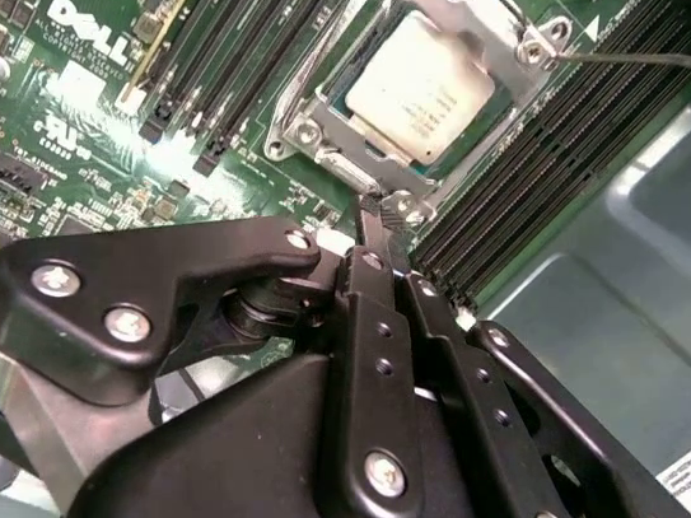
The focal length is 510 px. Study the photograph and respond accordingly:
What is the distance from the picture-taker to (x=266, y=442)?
69 mm

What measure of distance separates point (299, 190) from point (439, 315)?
3.68 inches

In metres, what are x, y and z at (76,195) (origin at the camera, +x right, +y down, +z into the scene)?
(-0.101, -0.024, 0.186)

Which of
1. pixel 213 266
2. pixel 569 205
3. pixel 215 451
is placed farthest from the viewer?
pixel 569 205

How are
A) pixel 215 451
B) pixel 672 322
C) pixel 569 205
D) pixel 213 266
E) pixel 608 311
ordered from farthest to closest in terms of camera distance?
pixel 569 205 > pixel 608 311 > pixel 672 322 > pixel 213 266 > pixel 215 451

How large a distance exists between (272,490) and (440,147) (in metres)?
0.148

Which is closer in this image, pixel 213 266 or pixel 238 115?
pixel 213 266

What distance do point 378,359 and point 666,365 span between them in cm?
11.7

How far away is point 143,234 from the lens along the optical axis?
0.090m

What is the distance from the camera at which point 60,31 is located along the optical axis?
15.9cm

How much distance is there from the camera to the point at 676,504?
94 mm

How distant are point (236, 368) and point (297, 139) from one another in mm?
127

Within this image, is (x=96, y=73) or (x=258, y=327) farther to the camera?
(x=96, y=73)

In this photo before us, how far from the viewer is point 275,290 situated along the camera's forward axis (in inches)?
4.40

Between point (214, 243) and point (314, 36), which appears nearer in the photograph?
point (214, 243)

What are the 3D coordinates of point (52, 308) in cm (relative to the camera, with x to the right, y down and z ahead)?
(-3.9, 0.7, 6.5)

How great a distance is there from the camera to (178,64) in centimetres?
16.5

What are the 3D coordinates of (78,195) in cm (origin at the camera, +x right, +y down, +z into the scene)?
(-10.0, -2.4, 18.6)

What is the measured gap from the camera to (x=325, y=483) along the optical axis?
0.212 ft

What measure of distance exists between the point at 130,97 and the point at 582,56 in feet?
0.499

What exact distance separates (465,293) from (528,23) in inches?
4.24

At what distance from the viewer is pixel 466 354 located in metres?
0.104

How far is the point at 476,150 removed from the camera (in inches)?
7.71
